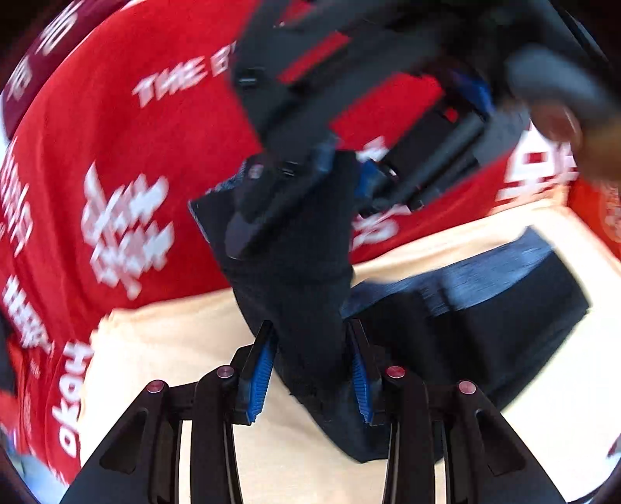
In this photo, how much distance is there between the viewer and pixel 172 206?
0.259 metres

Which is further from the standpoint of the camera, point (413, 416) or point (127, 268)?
point (127, 268)

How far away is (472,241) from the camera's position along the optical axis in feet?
0.998

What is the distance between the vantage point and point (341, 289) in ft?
0.317

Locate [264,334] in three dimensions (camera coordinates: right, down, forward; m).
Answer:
(-0.021, 0.032, 0.101)

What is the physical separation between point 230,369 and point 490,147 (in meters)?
0.137

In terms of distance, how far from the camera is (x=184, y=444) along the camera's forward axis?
0.200 meters

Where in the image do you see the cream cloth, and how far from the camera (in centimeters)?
(163, 349), 29.6 centimeters

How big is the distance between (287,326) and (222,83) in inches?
10.61

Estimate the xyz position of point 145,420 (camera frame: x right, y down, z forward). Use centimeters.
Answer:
(-5.4, 5.1, 5.0)

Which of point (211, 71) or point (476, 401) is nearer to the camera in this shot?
point (476, 401)

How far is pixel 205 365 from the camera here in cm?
27.5

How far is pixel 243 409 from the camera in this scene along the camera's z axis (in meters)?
0.066

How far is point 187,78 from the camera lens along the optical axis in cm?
19.0

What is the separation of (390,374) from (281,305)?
5.3 cm

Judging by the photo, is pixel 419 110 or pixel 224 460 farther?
pixel 419 110

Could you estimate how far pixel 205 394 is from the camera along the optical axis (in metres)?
0.064

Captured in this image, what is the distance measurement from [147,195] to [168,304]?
17.8 cm
